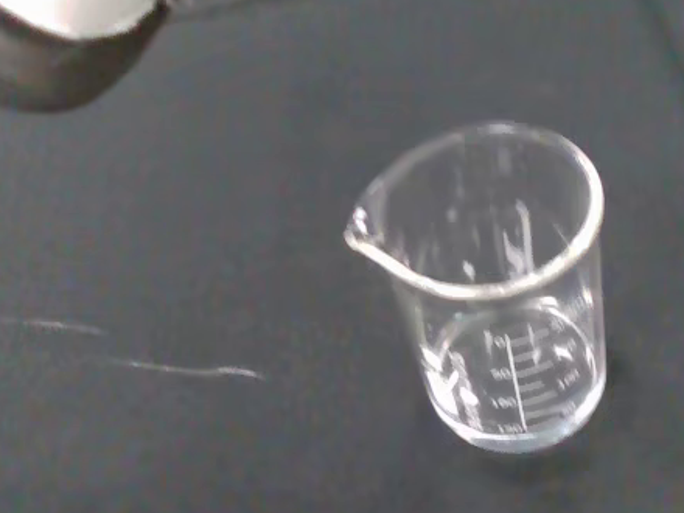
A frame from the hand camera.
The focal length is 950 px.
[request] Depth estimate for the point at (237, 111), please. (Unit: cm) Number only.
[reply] 49.4
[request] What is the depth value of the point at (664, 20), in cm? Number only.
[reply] 45.6
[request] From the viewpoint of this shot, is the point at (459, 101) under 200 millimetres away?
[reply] Nope.
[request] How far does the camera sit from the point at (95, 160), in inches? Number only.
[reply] 19.5
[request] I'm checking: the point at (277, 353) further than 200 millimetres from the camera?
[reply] Yep.
